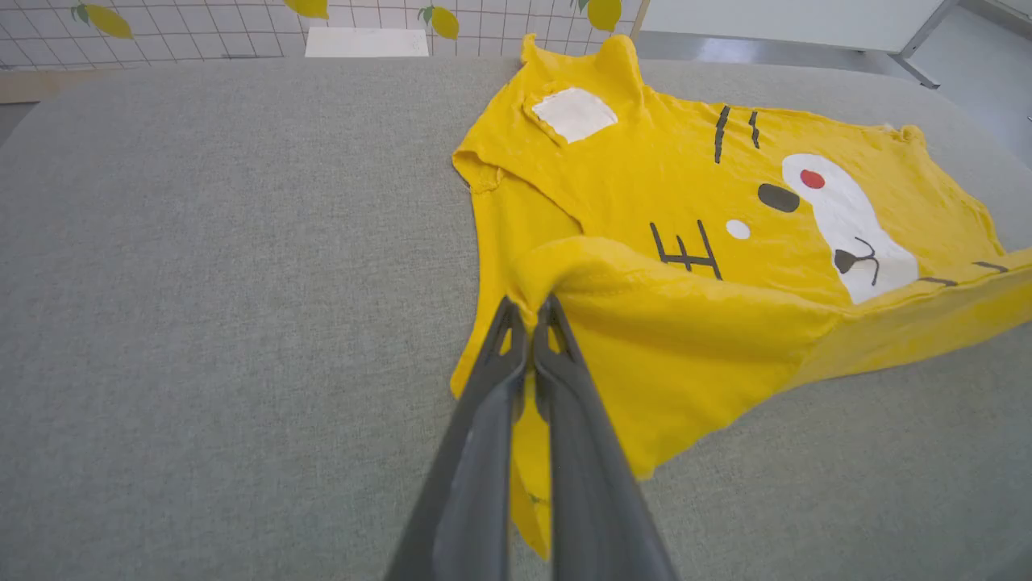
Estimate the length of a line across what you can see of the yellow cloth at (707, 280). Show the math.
Actual size ≈ 33.2 cm
Opposite edges: (473, 208), (942, 353)
Size in the image = √((942 − 473)² + (353 − 208)²) = 491 px
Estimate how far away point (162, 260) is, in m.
0.213
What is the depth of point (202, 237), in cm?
22.2
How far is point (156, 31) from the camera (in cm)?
66.4
